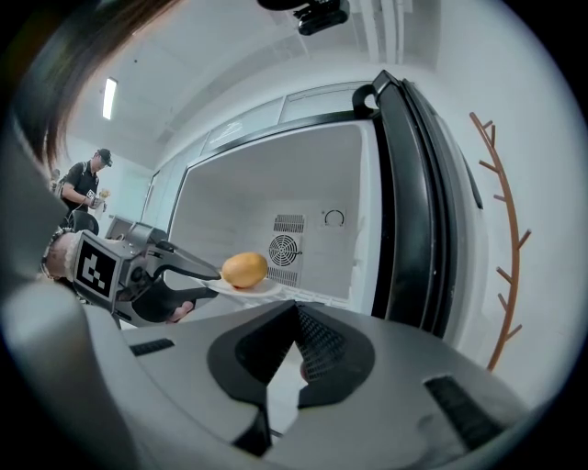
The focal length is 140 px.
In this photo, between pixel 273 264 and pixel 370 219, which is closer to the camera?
pixel 370 219

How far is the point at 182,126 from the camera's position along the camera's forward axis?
6.233 feet

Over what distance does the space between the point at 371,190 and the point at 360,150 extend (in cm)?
8.3

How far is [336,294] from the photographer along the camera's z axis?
0.933 feet

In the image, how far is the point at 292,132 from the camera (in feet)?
0.490

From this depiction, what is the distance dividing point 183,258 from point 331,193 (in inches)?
11.43

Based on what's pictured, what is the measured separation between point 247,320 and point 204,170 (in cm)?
30.6

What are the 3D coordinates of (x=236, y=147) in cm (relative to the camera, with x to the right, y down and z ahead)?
(-9.2, -13.8, 19.0)

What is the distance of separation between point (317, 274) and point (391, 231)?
23.7 cm

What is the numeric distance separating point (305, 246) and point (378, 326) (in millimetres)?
273

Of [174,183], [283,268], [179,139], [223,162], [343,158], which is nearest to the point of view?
[343,158]

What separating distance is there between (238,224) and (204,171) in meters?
0.197

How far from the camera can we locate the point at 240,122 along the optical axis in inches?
43.30

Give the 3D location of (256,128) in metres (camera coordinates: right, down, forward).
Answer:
(-0.313, -0.885, 0.968)

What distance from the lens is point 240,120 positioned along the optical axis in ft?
3.629

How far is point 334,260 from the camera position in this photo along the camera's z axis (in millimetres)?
301

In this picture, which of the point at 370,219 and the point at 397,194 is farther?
the point at 370,219

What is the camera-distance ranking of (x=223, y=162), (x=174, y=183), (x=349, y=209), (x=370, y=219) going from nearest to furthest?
(x=370, y=219) < (x=223, y=162) < (x=349, y=209) < (x=174, y=183)

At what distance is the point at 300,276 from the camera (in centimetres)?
32.7

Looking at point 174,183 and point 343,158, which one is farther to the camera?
point 174,183

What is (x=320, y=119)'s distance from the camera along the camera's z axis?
0.137 metres

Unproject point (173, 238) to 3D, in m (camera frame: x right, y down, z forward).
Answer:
(-0.265, 0.009, 0.247)

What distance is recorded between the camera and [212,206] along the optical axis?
33.3cm
